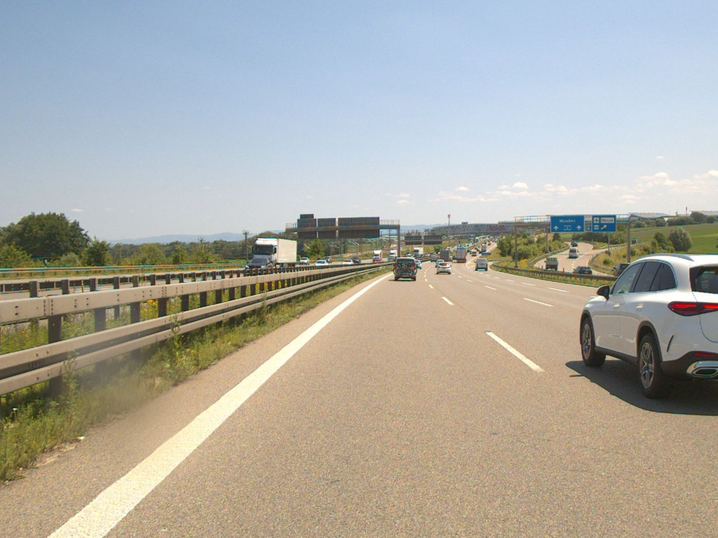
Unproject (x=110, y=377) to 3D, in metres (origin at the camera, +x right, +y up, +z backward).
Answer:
(-3.03, -1.26, -9.89)

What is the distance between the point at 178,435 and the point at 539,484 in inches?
128

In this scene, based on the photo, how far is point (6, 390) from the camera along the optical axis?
6.57 m

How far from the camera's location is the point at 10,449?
6066mm

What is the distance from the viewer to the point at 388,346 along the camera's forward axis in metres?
14.7

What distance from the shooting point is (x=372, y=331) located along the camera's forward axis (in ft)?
58.3

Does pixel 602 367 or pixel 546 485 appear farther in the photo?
pixel 602 367

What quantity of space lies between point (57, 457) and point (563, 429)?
441 centimetres

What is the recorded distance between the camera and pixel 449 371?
11.3 m

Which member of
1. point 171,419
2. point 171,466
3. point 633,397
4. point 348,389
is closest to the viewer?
point 171,466

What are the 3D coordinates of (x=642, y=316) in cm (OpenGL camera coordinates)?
(347, -56, -953)

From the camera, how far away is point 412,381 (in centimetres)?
1026

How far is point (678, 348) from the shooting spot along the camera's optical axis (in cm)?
834

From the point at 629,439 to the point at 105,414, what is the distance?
4.84 m

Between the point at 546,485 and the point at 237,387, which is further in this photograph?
the point at 237,387

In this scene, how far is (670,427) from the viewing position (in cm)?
746

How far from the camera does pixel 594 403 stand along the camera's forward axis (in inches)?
341

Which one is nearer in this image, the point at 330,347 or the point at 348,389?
the point at 348,389

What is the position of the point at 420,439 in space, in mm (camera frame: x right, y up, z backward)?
(541, -1428, -6934)

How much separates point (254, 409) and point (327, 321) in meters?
12.6

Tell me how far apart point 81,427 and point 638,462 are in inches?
184

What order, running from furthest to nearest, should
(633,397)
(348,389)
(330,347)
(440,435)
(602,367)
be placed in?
(330,347) → (602,367) → (348,389) → (633,397) → (440,435)

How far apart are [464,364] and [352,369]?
1851mm
